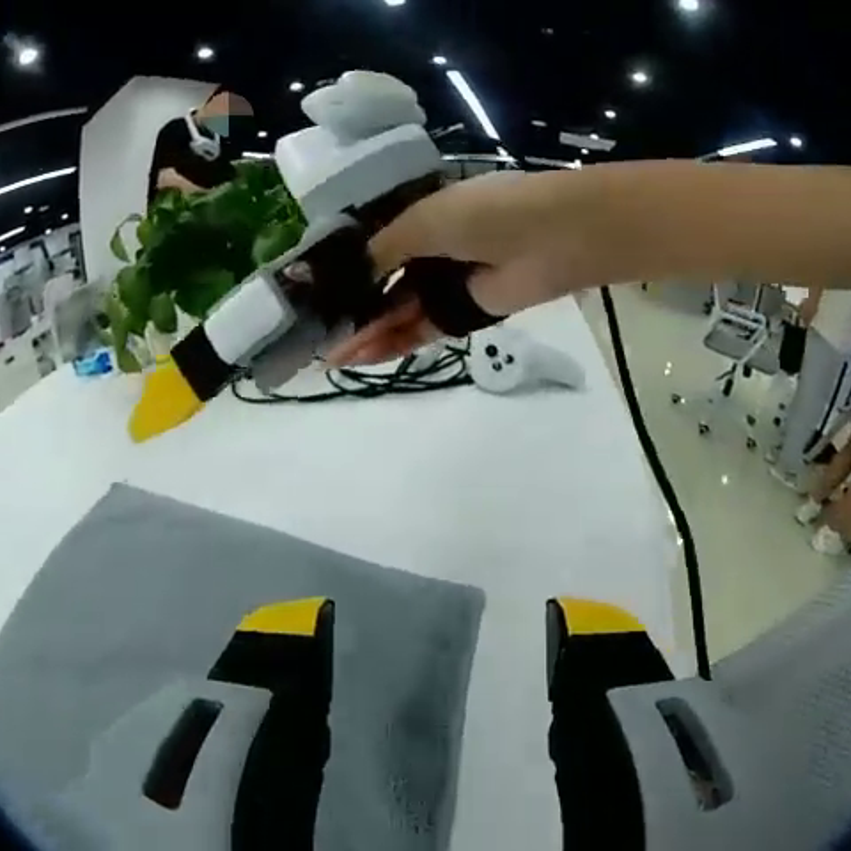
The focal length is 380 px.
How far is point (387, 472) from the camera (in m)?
0.29
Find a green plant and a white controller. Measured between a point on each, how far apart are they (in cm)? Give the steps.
Green plant: at (202, 240), depth ≈ 33.4 cm
White controller: at (509, 362), depth ≈ 40.9 cm
Offset across the image ≈ 39.6 cm
Depth offset = 40.9 - 33.4 = 7.5 cm
Straight-line distance = √(offset across the image² + depth offset²) = √(39.6² + 7.5²) = 40.3 cm
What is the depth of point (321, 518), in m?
0.25
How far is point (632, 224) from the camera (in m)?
0.11
